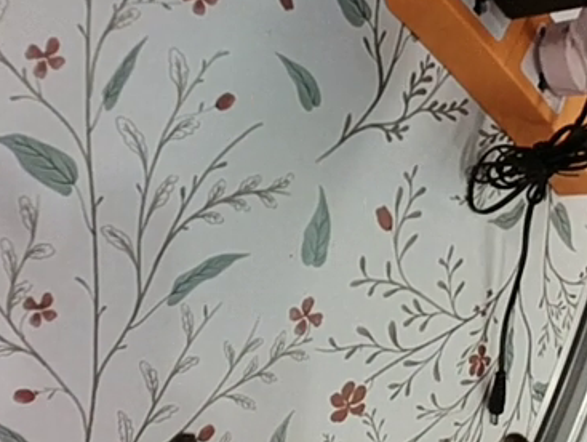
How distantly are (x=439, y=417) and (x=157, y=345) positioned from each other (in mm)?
144

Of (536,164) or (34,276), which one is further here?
(536,164)

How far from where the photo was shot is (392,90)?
23.1cm

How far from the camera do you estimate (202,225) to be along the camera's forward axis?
20.1 centimetres

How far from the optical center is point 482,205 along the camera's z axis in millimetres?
257

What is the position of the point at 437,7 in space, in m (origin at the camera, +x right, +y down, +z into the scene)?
(0.059, -0.088, 0.209)

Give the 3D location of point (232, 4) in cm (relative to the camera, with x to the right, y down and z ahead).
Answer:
(-2.5, -8.3, 19.9)

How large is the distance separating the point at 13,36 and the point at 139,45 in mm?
47

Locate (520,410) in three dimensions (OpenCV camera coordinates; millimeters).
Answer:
(126, 110, 280)

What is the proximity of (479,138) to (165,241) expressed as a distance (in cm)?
15.6

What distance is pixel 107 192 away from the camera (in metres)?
0.186

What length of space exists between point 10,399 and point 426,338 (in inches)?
7.09

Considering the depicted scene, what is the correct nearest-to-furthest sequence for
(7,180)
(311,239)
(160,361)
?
(7,180) < (160,361) < (311,239)

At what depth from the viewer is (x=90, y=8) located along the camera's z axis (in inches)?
6.99

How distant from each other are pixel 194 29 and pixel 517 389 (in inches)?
9.68

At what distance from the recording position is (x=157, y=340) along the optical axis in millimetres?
196

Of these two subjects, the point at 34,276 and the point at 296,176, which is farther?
the point at 296,176

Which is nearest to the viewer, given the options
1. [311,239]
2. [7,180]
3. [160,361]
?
[7,180]

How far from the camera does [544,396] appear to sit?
0.287m

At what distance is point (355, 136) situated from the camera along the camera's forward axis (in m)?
0.225

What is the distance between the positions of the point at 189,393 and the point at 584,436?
268 millimetres

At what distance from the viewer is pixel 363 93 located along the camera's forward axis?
22.5 cm

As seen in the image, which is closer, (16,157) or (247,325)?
(16,157)
